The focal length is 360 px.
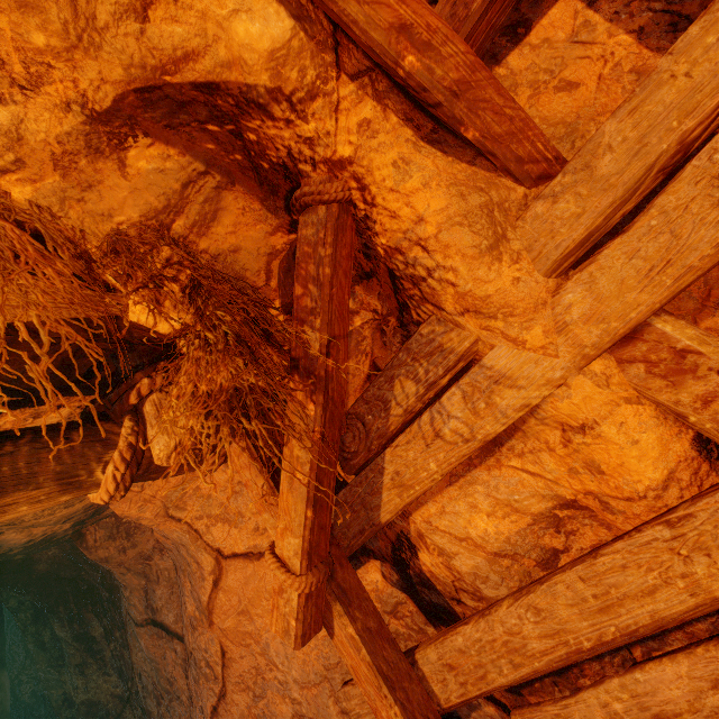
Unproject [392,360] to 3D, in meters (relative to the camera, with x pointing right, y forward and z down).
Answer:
(0.15, 1.58, 0.00)

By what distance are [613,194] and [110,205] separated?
177cm

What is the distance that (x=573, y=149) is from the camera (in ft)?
4.29

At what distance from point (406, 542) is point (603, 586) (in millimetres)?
890

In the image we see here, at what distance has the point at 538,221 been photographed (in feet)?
4.04

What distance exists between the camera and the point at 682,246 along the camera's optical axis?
1019 mm

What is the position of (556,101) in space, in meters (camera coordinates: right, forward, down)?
(0.73, 1.33, -0.95)

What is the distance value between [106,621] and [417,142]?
6.06 metres

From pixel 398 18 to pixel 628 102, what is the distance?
2.41 feet

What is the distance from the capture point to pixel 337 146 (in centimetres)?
126

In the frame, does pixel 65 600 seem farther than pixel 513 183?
Yes

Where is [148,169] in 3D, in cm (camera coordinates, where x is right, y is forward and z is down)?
(-84, 143, -76)

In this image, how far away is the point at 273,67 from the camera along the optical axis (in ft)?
3.76

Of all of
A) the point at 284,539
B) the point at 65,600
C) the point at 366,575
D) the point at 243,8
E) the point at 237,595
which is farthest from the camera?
the point at 65,600

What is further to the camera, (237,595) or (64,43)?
(237,595)

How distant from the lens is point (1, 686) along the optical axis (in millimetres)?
5488

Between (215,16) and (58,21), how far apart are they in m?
0.45

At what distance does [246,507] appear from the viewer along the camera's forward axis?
8.55 feet

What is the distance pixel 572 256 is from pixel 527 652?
1.38m

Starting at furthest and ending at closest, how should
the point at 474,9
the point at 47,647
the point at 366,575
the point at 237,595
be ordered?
the point at 47,647
the point at 237,595
the point at 366,575
the point at 474,9

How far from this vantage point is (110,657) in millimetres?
4406

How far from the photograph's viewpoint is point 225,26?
108 centimetres

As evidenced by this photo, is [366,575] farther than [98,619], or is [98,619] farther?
[98,619]
